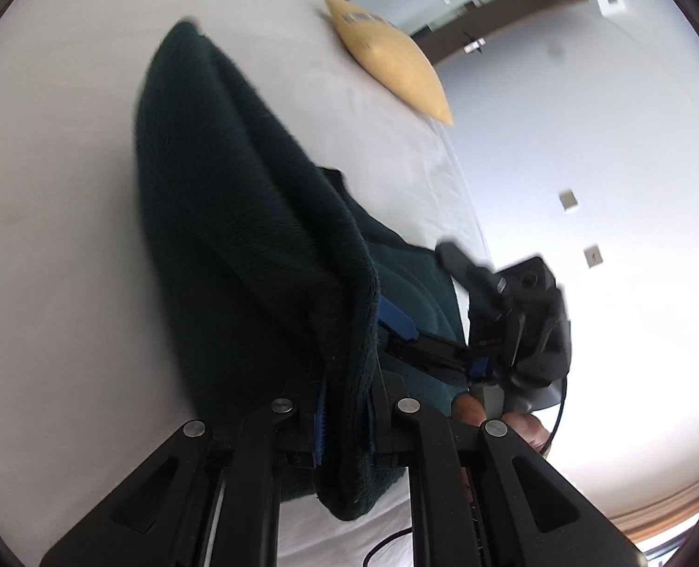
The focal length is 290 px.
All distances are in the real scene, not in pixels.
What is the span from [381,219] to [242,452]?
0.37m

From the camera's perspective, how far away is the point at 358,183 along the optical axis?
382 millimetres

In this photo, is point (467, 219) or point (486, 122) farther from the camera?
point (486, 122)

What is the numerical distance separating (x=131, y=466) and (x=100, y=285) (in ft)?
0.36

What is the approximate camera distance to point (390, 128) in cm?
55.8

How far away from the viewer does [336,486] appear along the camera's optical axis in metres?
0.09

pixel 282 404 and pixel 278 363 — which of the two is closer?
pixel 282 404

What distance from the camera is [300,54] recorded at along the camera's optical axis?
402 mm

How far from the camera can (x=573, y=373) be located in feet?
3.81

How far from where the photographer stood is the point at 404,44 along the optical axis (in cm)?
56.2

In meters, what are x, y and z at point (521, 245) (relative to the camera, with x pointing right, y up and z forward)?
(0.982, 0.215, 1.432)

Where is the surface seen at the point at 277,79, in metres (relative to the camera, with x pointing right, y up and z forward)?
(-0.101, 0.290, 0.327)

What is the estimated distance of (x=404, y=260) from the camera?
14.58 inches

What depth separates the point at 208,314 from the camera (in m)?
0.16

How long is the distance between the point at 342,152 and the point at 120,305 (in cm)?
34.1

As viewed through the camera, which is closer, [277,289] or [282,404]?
[282,404]

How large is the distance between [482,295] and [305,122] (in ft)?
1.03

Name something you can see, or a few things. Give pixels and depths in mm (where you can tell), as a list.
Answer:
- dark green fleece garment (223,236)
- yellow pillow (391,65): 556 mm
- white bed (51,209)
